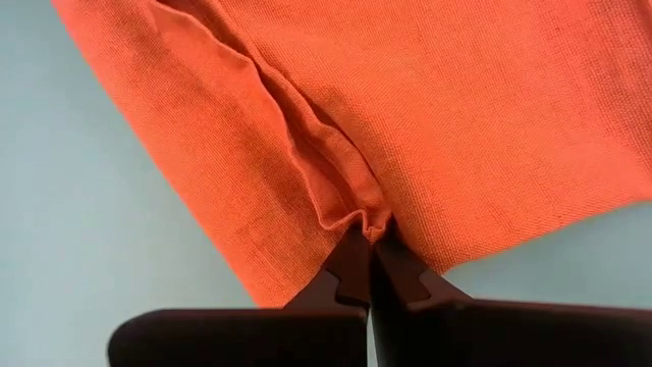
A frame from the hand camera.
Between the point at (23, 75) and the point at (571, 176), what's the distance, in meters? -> ~0.250 meters
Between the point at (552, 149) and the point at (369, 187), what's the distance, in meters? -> ~0.060 meters
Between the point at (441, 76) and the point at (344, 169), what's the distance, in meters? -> ~0.046 meters
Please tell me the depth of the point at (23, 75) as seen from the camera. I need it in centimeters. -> ~16.9 centimeters
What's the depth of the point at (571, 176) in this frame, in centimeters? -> ~10.4 centimeters
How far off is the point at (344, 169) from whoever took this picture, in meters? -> ~0.115 meters
